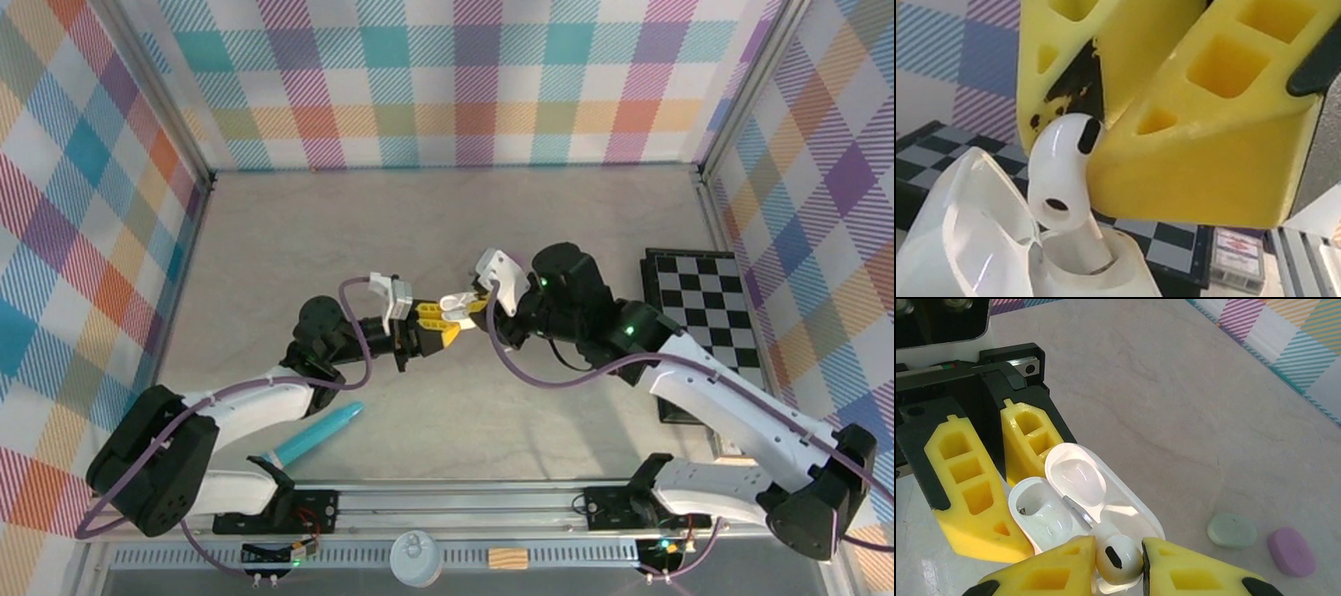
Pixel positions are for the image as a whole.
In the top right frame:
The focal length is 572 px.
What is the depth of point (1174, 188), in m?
0.097
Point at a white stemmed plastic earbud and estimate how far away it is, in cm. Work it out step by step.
Pixel: (1062, 175)
Edge pixels: (1058, 118), (1074, 273)
Span in the image = √((1074 − 1058)² + (273 − 118)²) = 156 px
Physical span ≈ 2.7 cm
Depth = focal length × physical span ÷ span in the image = 572 × 2.7 ÷ 156 = 9.9 cm
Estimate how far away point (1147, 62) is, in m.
0.122
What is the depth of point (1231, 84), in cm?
9.8
